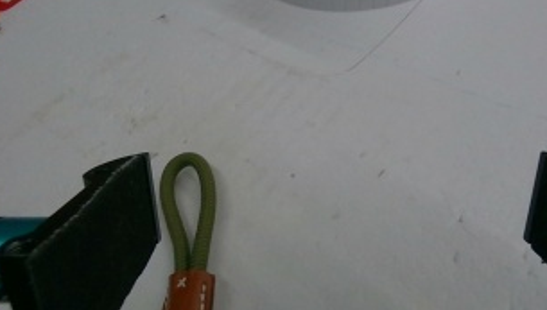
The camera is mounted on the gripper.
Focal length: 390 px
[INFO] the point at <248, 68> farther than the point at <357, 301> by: 10.2 centimetres
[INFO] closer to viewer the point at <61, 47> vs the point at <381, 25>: The point at <381, 25>
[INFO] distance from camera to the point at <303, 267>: 17.0 centimetres
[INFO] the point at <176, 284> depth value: 16.5 centimetres
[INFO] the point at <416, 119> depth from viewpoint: 21.0 centimetres
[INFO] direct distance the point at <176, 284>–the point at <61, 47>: 23.5 centimetres
